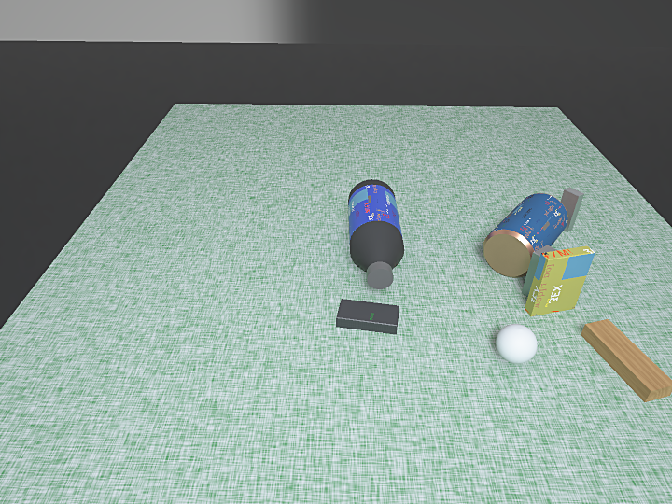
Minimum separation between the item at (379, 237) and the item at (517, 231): 3.9 inches
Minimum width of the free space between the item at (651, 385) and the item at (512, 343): 2.8 inches
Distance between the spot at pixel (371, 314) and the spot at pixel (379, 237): 3.7 inches
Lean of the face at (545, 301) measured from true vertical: 0 deg
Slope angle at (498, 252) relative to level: 90 deg
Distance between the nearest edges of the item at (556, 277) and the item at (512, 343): 2.0 inches
